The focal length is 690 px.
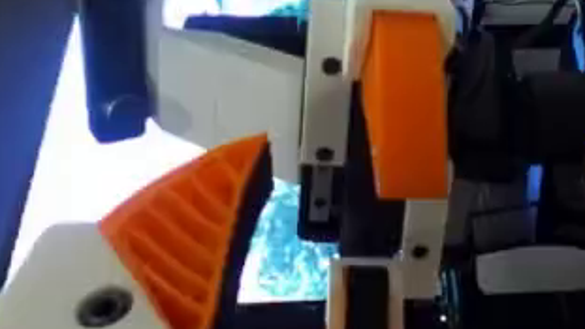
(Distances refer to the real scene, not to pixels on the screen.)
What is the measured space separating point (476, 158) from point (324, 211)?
0.12m

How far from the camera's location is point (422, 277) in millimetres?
276

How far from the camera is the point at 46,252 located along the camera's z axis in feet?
0.44

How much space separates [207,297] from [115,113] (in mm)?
221

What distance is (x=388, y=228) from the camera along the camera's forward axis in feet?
0.89

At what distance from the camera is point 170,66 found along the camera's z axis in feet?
1.05

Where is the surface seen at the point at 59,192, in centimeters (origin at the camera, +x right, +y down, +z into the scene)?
(-65.3, 7.5, 211.8)

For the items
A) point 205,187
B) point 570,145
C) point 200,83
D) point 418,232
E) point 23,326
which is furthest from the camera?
point 570,145

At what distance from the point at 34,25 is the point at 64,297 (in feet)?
7.62

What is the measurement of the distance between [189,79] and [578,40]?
0.29m

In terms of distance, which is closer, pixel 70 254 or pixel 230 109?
pixel 70 254

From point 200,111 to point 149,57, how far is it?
36mm

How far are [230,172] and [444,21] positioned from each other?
0.09 metres

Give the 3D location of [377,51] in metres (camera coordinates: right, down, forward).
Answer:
(0.025, -0.034, 0.204)

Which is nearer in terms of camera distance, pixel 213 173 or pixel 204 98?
pixel 213 173

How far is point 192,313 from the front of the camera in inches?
4.71

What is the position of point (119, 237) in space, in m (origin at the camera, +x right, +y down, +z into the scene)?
(-0.032, 0.013, 0.137)

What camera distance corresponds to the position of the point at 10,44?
2.25 m

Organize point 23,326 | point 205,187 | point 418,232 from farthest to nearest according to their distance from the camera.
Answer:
point 418,232, point 205,187, point 23,326

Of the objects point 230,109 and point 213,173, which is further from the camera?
point 230,109

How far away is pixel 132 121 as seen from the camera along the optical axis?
0.33 m

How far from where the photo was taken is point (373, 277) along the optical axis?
0.909ft

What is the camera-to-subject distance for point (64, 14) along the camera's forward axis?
2.29 m
